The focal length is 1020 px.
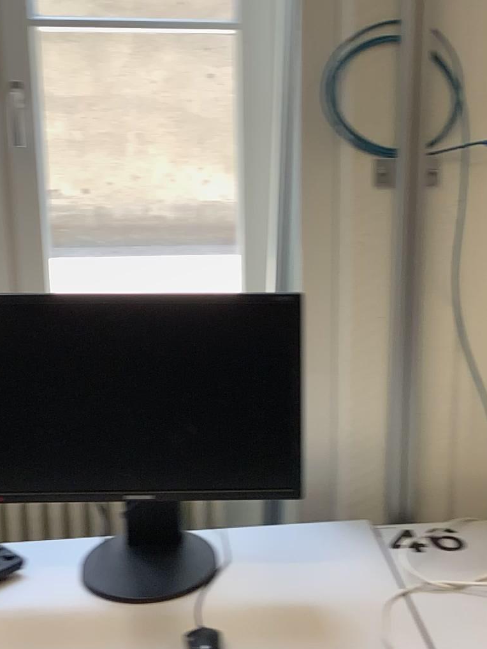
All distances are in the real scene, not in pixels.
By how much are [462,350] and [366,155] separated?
45cm

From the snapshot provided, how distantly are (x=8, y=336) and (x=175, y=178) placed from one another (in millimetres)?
2665

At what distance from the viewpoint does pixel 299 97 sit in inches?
76.4

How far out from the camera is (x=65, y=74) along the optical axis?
14.0ft

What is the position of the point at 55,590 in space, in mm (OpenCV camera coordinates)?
(-325, 462, 1793)

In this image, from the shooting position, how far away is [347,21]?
1.87m

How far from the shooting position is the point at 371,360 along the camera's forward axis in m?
2.04

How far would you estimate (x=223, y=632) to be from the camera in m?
1.64

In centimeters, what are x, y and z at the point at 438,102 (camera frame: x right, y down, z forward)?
(37, -42, 192)

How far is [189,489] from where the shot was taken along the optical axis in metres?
1.76

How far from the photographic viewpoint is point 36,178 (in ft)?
8.06

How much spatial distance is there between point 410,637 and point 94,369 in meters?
0.68

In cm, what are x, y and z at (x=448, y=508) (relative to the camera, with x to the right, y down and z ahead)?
(43, 39, 214)

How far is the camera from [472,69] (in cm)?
193

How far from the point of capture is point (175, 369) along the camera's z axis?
1.72 m
